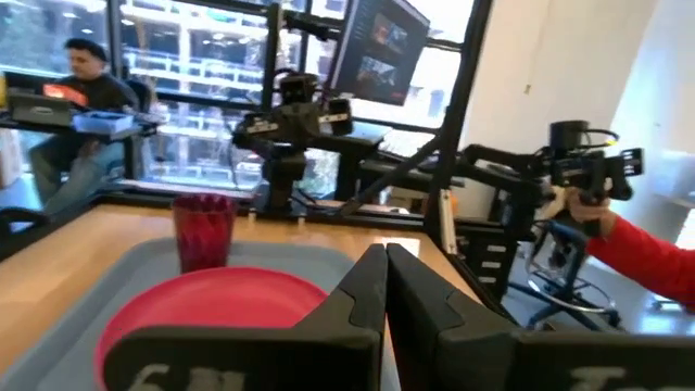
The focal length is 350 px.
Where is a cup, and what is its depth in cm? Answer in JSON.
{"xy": [203, 211], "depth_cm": 52.9}
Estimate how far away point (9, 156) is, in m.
2.654
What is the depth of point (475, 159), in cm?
104.6
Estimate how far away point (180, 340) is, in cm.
3.5
